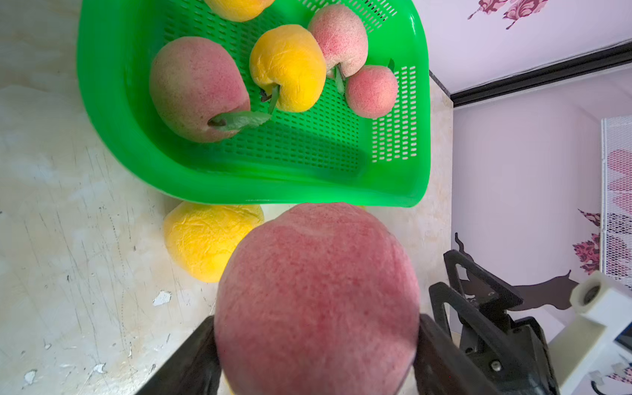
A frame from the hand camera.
Q: Is pixel <479, 73> in front of pixel <227, 374>, as seen from the camera? (yes/no)
A: No.
Q: How much distance separates the camera from the pink-blushed toy peach at <316, 304>?
A: 7.1cm.
Q: Find the depth of pixel <223, 383>.
A: 24.9cm.
Q: When you look at this photo, can you tell me which of the two, pixel <196, 179> or pixel <207, 239>, is positioned farther away from the camera that took it?
A: Pixel <207, 239>.
